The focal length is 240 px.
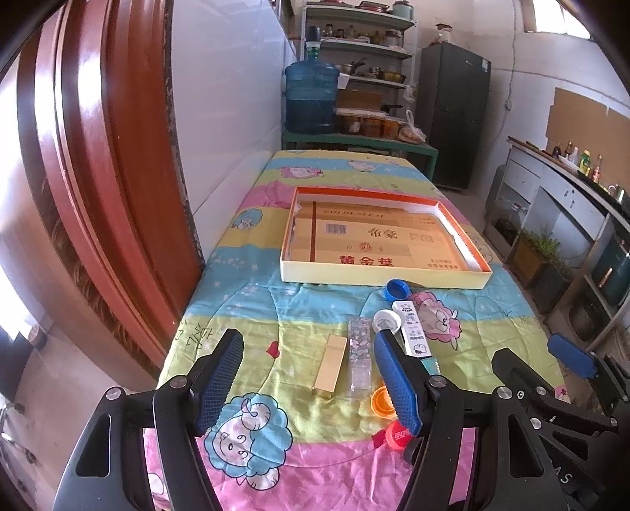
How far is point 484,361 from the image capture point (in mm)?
211

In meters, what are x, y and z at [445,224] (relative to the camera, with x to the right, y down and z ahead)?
(0.264, -0.088, 0.418)

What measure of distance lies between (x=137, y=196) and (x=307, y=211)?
0.305 meters

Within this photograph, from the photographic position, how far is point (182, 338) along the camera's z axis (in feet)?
0.747

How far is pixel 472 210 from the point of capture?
68.95 inches

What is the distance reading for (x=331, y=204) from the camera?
0.459 m

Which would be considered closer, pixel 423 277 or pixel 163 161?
pixel 163 161

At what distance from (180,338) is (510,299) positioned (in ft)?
1.502

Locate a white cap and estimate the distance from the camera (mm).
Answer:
(387, 320), 251 mm

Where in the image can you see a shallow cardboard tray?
(384, 277)

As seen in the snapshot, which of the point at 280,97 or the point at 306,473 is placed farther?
the point at 280,97

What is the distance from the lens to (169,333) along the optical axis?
27.9cm

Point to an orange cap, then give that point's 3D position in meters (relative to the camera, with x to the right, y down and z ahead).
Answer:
(382, 401), at (0.063, 0.115, 0.183)

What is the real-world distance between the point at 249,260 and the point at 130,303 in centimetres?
17.1

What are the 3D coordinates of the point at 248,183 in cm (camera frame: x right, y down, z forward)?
(-14.0, -19.4, 51.2)

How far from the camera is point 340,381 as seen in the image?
20.6 centimetres

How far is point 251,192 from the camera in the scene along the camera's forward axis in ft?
1.667

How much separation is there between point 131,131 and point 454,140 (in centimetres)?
240.7

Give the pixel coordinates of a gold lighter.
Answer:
(331, 364)

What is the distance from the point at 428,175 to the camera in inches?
45.23

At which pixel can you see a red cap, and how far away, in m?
(398,434), 0.155 m

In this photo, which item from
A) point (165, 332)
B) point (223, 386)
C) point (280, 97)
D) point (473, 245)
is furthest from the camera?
point (280, 97)

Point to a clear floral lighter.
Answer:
(359, 356)
